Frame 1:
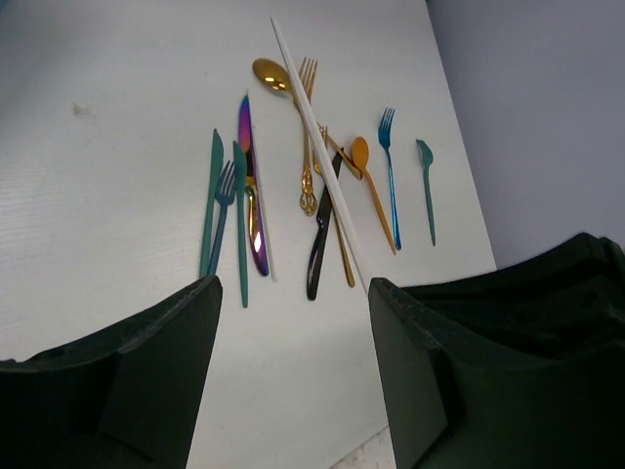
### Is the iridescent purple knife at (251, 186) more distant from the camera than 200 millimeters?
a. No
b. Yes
b. Yes

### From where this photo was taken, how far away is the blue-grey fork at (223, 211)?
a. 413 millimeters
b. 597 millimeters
a. 413 millimeters

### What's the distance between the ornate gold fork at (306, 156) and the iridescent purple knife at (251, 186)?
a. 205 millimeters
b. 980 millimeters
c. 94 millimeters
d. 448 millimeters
c. 94 millimeters

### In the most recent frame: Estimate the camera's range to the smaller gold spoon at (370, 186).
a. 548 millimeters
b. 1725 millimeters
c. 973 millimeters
a. 548 millimeters

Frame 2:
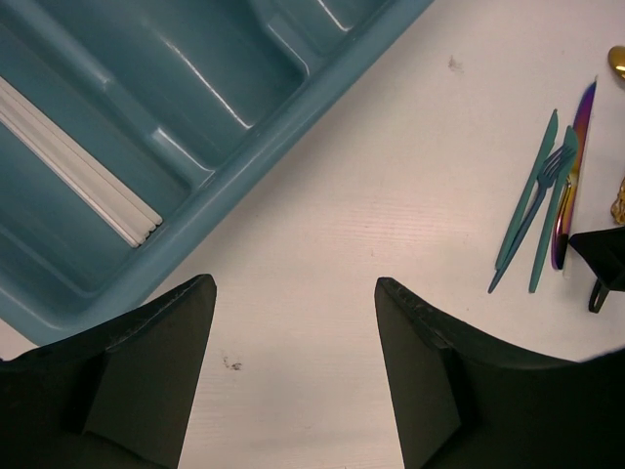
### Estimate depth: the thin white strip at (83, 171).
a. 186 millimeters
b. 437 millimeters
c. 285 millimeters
c. 285 millimeters

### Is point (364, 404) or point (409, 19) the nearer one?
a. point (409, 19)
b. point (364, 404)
a. point (409, 19)

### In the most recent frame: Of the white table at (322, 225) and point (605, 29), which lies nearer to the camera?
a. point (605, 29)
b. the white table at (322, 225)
b. the white table at (322, 225)

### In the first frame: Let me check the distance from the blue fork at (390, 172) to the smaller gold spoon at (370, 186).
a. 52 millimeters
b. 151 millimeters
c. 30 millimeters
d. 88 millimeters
a. 52 millimeters

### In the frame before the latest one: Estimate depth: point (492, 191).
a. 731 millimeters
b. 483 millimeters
a. 731 millimeters

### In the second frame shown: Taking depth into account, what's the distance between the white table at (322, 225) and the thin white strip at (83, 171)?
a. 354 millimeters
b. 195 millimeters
b. 195 millimeters

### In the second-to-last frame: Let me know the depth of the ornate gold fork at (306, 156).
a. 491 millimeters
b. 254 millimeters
a. 491 millimeters

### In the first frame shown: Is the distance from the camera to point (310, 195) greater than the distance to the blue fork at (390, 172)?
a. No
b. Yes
a. No

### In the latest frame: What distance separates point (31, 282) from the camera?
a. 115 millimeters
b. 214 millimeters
b. 214 millimeters

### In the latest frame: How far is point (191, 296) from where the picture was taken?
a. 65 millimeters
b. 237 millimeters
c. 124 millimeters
c. 124 millimeters

